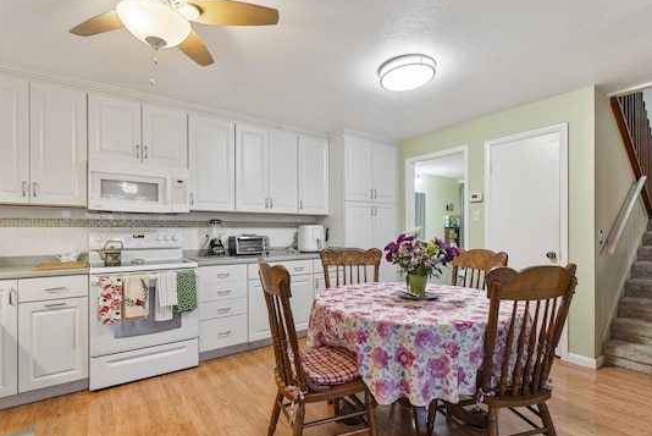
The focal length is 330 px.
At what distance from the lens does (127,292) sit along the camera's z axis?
2483 millimetres

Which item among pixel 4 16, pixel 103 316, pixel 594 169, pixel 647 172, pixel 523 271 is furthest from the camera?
pixel 647 172

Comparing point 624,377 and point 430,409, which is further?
point 624,377

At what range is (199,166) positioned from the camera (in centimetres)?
332

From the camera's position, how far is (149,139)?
9.99ft

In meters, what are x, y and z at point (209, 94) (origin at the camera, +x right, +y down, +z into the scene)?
(-1.04, -1.08, 3.03)

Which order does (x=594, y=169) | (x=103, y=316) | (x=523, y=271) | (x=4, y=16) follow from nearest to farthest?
(x=523, y=271), (x=4, y=16), (x=103, y=316), (x=594, y=169)

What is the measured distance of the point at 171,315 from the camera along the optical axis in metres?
2.68

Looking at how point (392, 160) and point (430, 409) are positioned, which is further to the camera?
point (392, 160)

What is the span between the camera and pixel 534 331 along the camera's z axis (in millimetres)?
1340

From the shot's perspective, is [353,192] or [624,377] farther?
[353,192]

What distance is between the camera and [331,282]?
380 centimetres

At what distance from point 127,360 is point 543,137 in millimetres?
4055

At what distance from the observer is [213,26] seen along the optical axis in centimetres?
201

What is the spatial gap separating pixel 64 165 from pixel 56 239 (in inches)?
26.1

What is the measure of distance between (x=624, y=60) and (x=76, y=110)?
4154 mm

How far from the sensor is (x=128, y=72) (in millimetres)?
2614

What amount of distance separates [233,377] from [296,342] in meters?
1.59

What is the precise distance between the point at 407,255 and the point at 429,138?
9.31 ft

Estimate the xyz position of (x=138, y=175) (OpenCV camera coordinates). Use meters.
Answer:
(-1.61, -0.36, 2.88)

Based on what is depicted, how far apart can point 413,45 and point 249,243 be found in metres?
2.37

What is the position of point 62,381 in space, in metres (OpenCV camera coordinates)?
(-1.88, 1.18, 2.32)

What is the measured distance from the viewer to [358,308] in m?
1.59
